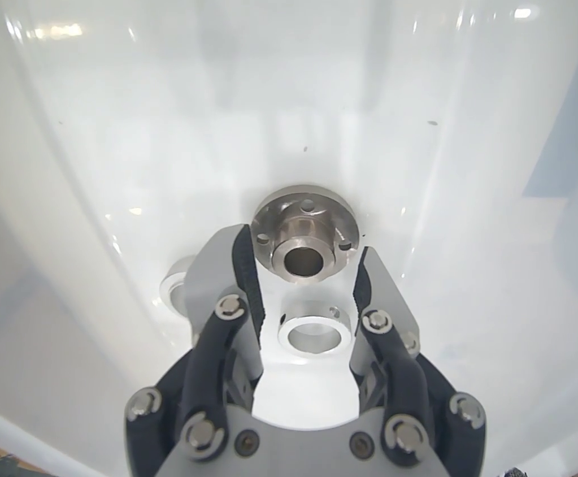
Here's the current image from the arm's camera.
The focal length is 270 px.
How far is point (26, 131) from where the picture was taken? About 12.7cm.
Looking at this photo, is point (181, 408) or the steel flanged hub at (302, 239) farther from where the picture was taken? The steel flanged hub at (302, 239).
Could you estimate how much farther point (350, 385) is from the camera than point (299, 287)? About 7.2cm.
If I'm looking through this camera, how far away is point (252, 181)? About 13.2cm.
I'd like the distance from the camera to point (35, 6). About 9.8cm.
